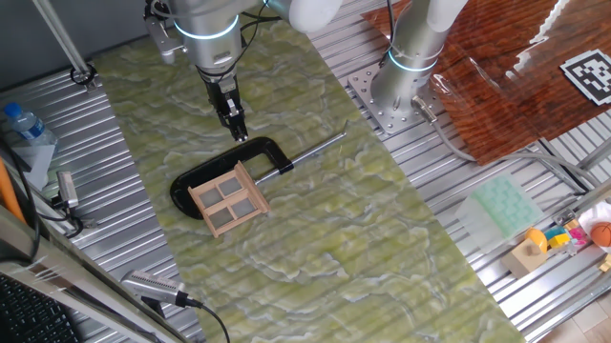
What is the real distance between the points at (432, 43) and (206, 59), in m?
0.55
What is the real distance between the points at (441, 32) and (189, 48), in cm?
57.3
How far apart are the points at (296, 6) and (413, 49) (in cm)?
49.3
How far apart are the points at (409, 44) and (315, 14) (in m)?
0.46
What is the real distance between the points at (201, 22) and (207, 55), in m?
0.07
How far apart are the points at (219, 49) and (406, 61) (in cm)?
53.1
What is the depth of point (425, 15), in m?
0.94
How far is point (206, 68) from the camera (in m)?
0.74
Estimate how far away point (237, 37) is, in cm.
72.4
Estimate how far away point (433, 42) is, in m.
1.00
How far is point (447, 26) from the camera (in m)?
0.97
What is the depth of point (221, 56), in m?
0.72
